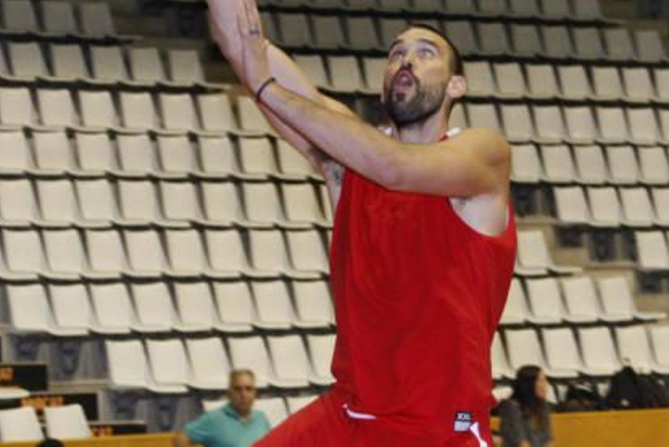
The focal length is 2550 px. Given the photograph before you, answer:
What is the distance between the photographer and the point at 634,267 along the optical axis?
20.7 m

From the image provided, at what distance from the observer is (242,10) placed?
5776 mm

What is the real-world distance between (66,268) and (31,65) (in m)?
2.65

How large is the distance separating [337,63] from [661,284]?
10.4 feet

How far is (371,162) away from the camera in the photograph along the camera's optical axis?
5.56m

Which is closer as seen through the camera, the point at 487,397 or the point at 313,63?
the point at 487,397

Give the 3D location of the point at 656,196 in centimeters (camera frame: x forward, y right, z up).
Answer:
(2137, 271, 23)

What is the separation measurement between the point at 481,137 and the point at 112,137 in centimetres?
1278

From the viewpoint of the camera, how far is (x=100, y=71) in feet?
64.2

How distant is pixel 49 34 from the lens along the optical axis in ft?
64.4

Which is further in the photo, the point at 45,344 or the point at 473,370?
the point at 45,344

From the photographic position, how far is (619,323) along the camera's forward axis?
772 inches

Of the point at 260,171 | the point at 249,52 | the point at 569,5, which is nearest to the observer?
the point at 249,52

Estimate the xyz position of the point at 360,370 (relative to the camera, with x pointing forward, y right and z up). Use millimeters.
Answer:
(5950, 60, -342)

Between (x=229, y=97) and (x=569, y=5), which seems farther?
(x=569, y=5)

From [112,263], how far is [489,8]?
676 centimetres

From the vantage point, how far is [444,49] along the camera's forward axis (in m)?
5.95

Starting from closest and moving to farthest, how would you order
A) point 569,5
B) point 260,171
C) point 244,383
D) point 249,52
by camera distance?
point 249,52 → point 244,383 → point 260,171 → point 569,5

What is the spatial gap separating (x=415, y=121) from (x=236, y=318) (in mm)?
11527

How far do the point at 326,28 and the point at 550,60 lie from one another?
234 cm

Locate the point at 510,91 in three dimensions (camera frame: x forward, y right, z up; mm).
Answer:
(21591, 1487, 1119)

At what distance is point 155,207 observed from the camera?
59.5 feet

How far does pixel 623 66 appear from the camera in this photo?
75.6 feet
